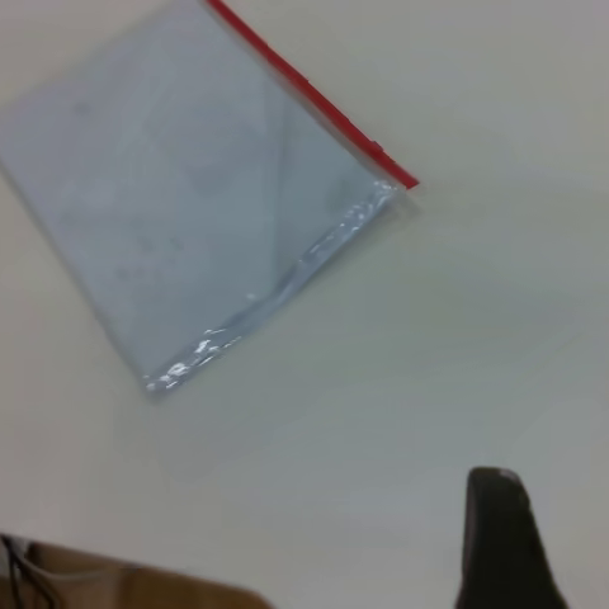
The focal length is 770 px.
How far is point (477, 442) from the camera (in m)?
0.474
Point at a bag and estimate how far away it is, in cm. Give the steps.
Location: (183, 176)
Endpoints: (65, 264), (319, 91)
Span in the image = sqrt((319 - 65)^2 + (264 - 91)^2) = 307 px
True span ≈ 23.2 cm
Depth = focal length * true span / span in the image = 770 * 23.2 / 307 = 58.2 cm
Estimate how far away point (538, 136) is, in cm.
55.9
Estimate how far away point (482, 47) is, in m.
0.601
